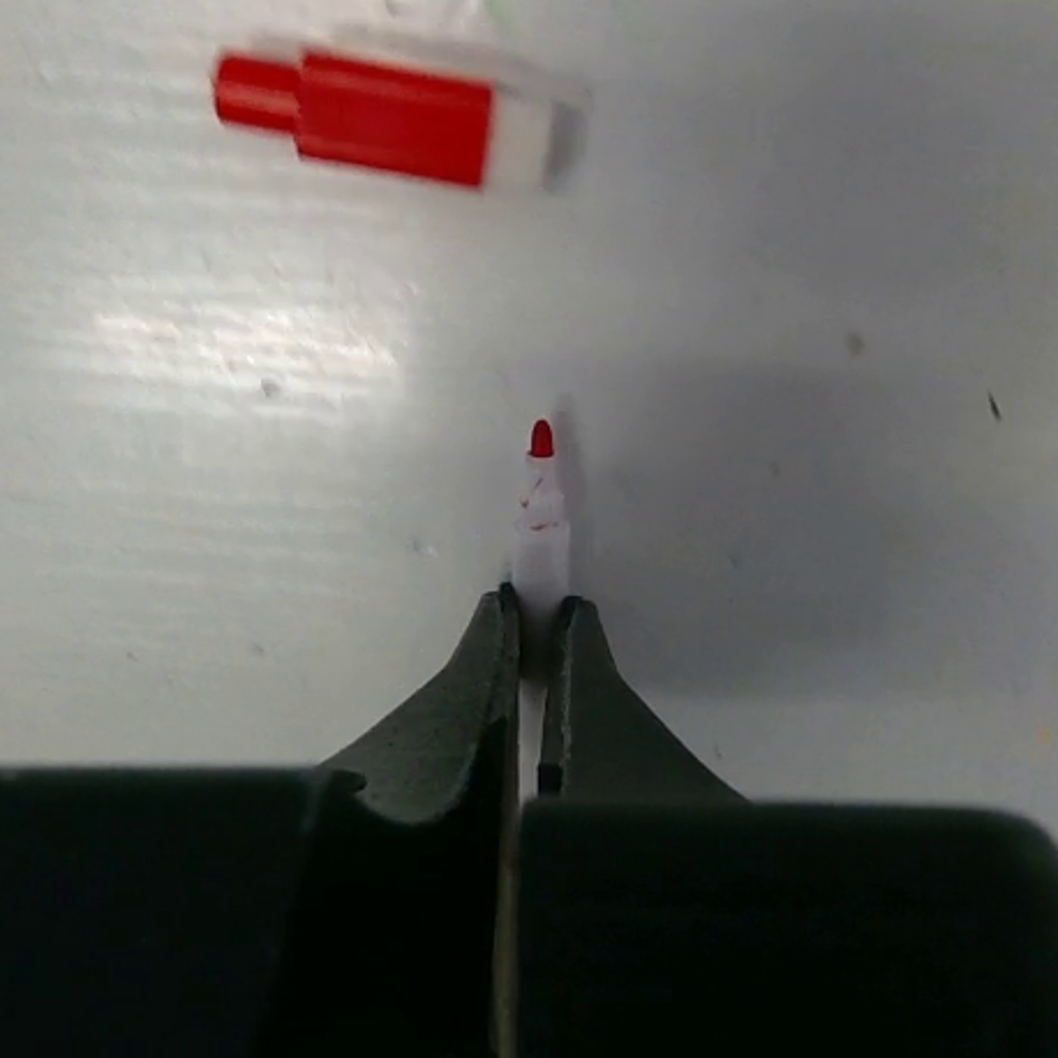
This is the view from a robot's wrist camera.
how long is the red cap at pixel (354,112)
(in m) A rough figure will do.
0.03 m
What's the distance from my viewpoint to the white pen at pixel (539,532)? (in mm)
147 mm
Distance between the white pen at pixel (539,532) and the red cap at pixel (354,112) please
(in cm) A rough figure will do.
7 cm
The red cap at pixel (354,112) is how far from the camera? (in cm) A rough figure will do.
11 cm
